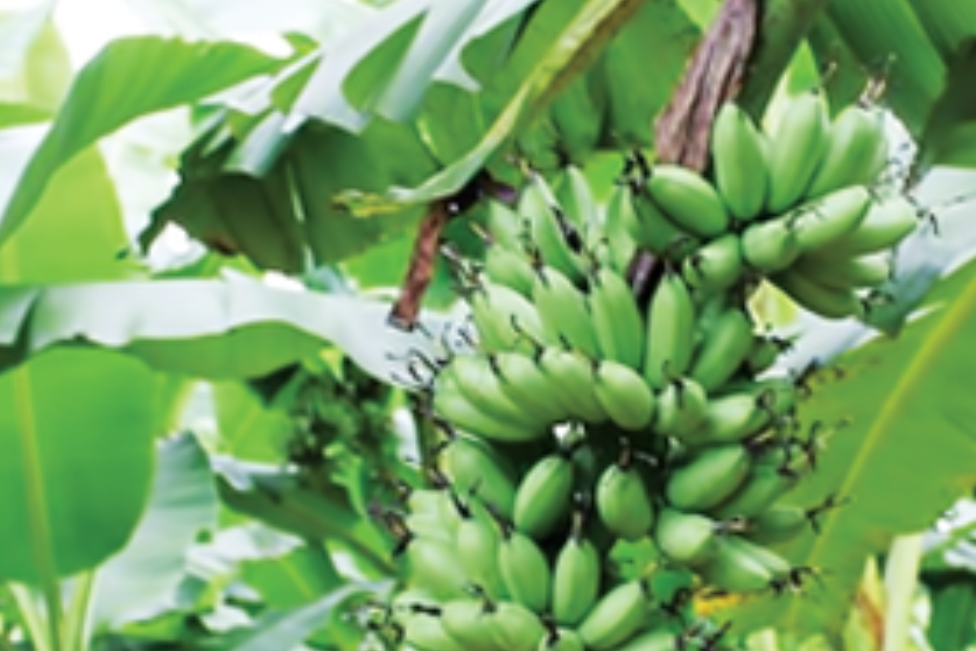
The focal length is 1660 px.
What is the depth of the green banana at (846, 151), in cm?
106.3
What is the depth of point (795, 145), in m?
1.047
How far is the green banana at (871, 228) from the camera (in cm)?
100.2
